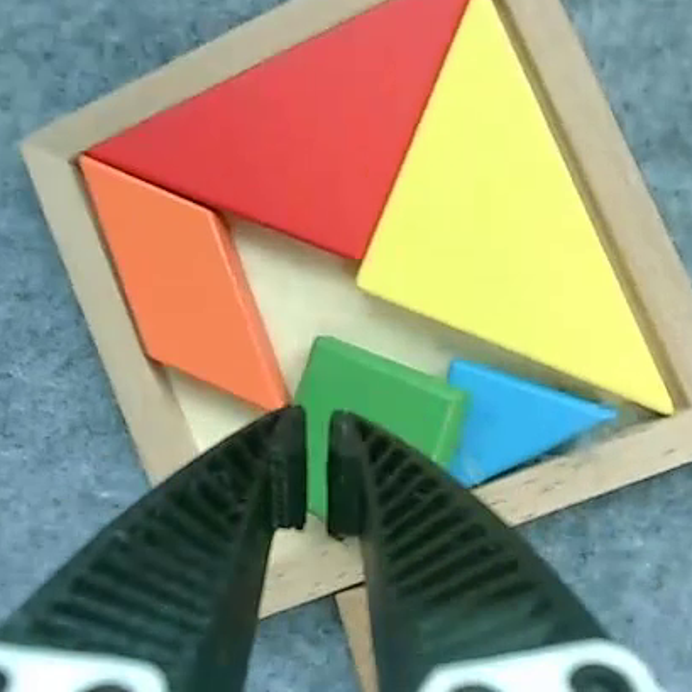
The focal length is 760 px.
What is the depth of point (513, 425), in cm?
15.4
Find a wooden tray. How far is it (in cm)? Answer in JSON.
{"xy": [569, 83], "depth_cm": 15.5}
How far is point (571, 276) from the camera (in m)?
0.153
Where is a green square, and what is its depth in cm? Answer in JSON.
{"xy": [384, 396], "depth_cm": 15.6}
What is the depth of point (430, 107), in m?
0.159
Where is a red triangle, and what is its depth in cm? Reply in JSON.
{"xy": [291, 115], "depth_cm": 16.4}
